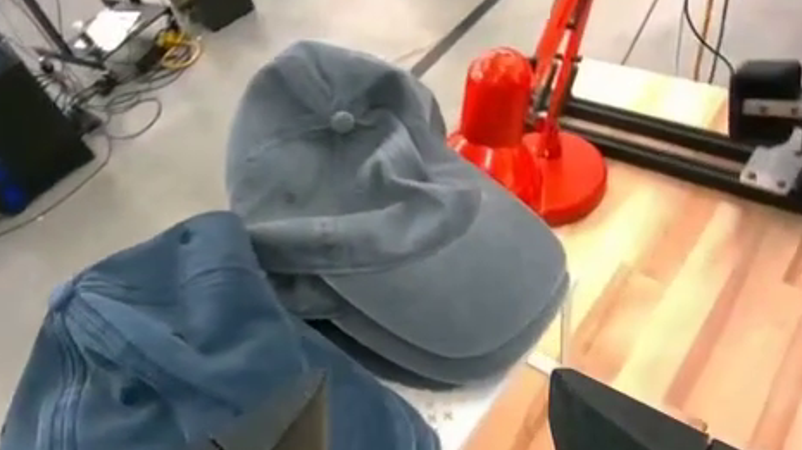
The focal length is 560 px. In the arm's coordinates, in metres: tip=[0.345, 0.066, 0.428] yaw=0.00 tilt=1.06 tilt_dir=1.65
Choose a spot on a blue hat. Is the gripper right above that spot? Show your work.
Blue hat: at (171, 340)
Where the gripper would land: below the picture
Offset right in the picture: about -0.140 m
Offset up in the picture: about 0.111 m
Picture right, in the arm's axes = (cos(yaw), sin(yaw)) = (cos(0.00), sin(0.00)) = (1.000, 0.000)
Picture up, in the arm's axes = (-sin(yaw), cos(yaw)) = (0.000, 1.000)
Move = offset right * picture right + offset up * picture up = -0.140 * (1.000, 0.000) + 0.111 * (0.000, 1.000) = (-0.140, 0.111) m
Target = tip + move = (0.345, 0.066) + (-0.140, 0.111) = (0.205, 0.177) m
Distance to move = sqrt((-0.140)^2 + 0.111^2) = 0.179 m
Lined up (within 0.02 m)? 0.179 >= 0.02, so no
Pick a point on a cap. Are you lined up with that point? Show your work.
Cap: at (371, 211)
Where the gripper would land: below the picture
Offset right in the picture: about -0.045 m
Offset up in the picture: about 0.233 m
Picture right, in the arm's axes = (cos(yaw), sin(yaw)) = (cos(0.00), sin(0.00)) = (1.000, 0.000)
Picture up, in the arm's axes = (-sin(yaw), cos(yaw)) = (0.000, 1.000)
Move = offset right * picture right + offset up * picture up = -0.045 * (1.000, 0.000) + 0.233 * (0.000, 1.000) = (-0.045, 0.233) m
Target = tip + move = (0.345, 0.066) + (-0.045, 0.233) = (0.300, 0.299) m
Distance to move = sqrt((-0.045)^2 + 0.233^2) = 0.237 m
Lined up (within 0.02 m)? 0.237 >= 0.02, so no
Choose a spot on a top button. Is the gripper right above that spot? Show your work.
Top button: at (344, 118)
Where the gripper would land: below the picture
Offset right in the picture: about -0.058 m
Offset up in the picture: about 0.282 m
Picture right, in the arm's axes = (cos(yaw), sin(yaw)) = (cos(0.00), sin(0.00)) = (1.000, 0.000)
Picture up, in the arm's axes = (-sin(yaw), cos(yaw)) = (0.000, 1.000)
Move = offset right * picture right + offset up * picture up = -0.058 * (1.000, 0.000) + 0.282 * (0.000, 1.000) = (-0.058, 0.282) m
Target = tip + move = (0.345, 0.066) + (-0.058, 0.282) = (0.287, 0.348) m
Distance to move = sqrt((-0.058)^2 + 0.282^2) = 0.288 m
Lined up (within 0.02 m)? 0.288 >= 0.02, so no
